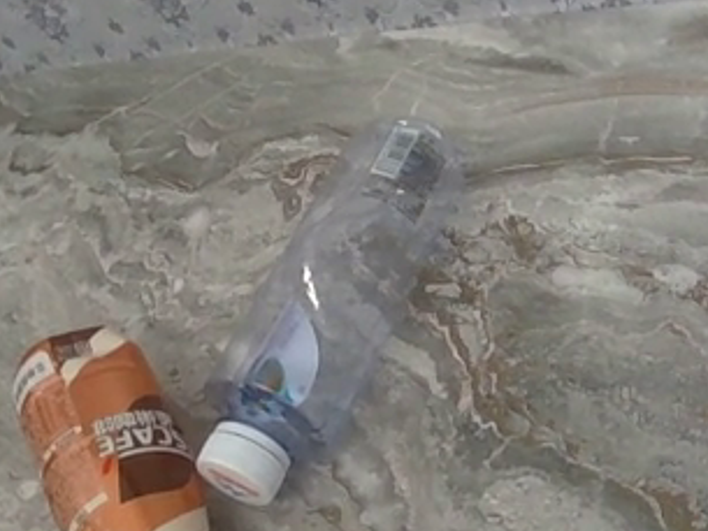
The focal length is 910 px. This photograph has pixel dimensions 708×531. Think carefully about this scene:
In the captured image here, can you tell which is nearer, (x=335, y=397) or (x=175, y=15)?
(x=335, y=397)

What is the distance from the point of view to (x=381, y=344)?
37.0cm

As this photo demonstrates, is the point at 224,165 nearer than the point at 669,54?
No

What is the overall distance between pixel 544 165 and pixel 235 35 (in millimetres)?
289

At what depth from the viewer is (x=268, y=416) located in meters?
0.331

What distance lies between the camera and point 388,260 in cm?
37.6

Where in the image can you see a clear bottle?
(335, 297)

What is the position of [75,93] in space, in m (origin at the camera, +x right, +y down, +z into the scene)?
(-0.204, -0.126, 0.651)

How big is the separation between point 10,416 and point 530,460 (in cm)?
25.5

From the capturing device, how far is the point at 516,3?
557 millimetres

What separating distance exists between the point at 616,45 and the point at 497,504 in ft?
0.877

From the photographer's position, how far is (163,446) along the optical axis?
1.093 ft

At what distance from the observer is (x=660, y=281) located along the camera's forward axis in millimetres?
372

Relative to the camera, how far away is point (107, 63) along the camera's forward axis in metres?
0.665

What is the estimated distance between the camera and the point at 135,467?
321mm

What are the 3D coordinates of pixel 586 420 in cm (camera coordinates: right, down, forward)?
(8.3, 5.7, 33.8)

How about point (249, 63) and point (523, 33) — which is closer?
point (523, 33)

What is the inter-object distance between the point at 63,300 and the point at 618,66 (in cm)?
31.4

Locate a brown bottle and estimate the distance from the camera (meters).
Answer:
[114, 483], 0.316 meters
